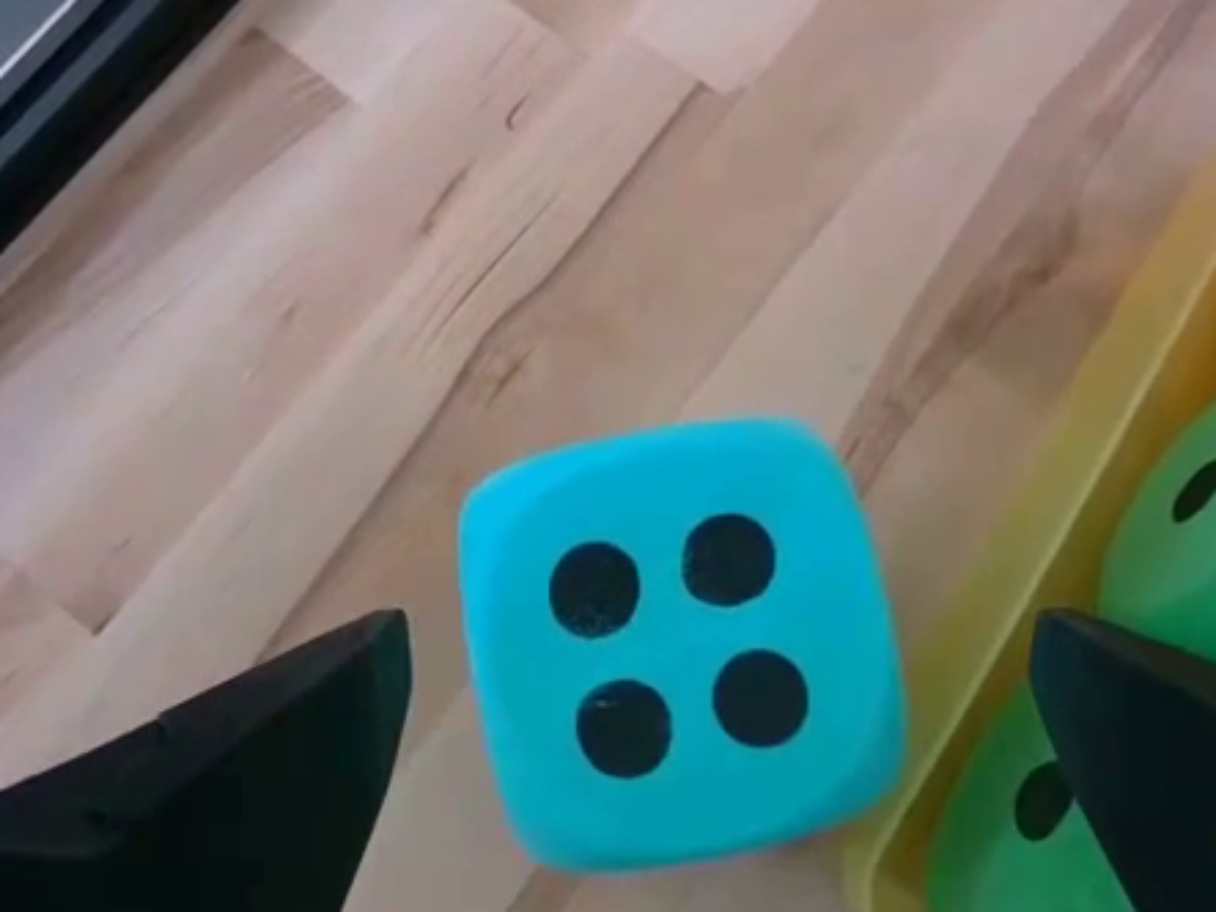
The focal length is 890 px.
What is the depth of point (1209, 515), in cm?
19.6
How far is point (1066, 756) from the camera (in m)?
0.101
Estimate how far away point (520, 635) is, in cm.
16.3
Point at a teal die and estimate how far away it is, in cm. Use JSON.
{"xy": [682, 646], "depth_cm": 16.2}
